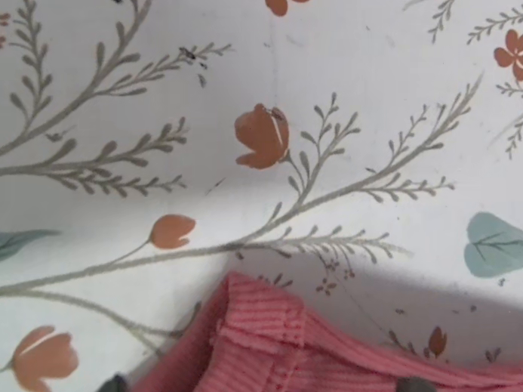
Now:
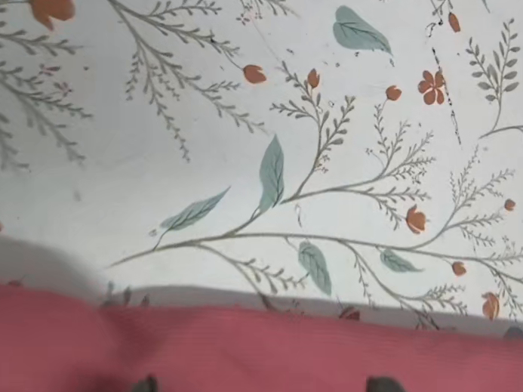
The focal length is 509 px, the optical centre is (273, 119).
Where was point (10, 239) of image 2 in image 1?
out of view
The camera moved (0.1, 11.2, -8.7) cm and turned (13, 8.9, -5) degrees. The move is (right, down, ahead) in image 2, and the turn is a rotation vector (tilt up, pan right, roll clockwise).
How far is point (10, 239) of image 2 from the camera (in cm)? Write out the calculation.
In image 1: out of view, so can't triangulate
Estimated depth ≈ 16.7 cm
